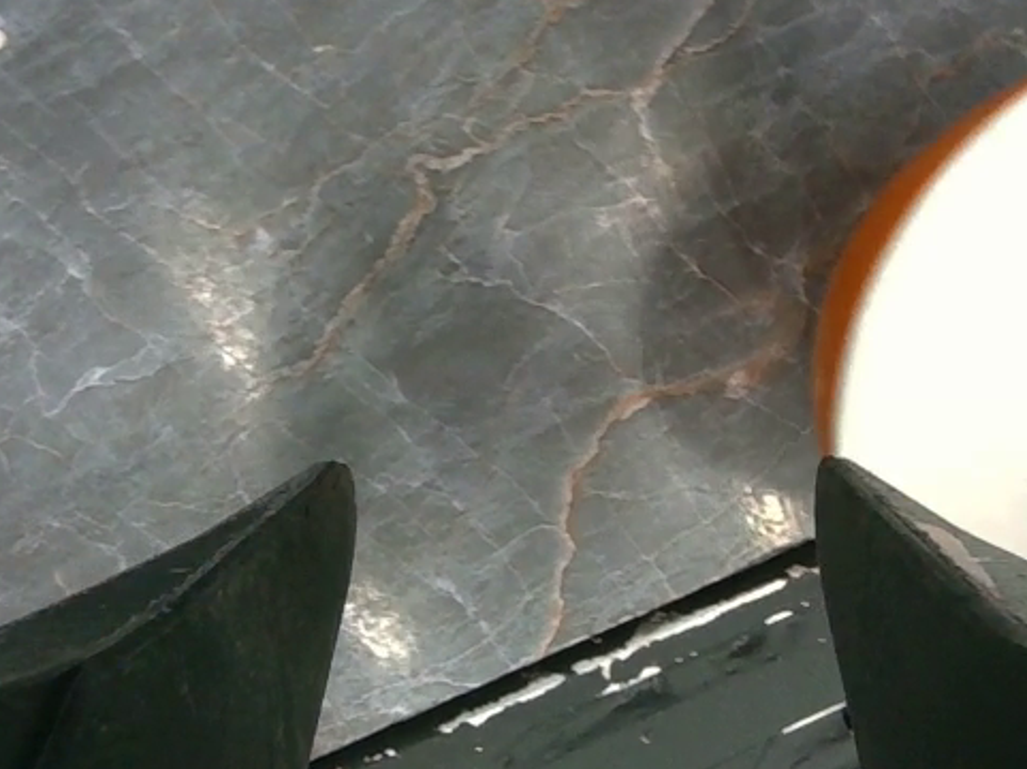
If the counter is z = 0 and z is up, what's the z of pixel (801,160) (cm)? roughly 0.0 cm
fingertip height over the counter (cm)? roughly 5.3 cm
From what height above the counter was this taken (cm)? roughly 19.4 cm
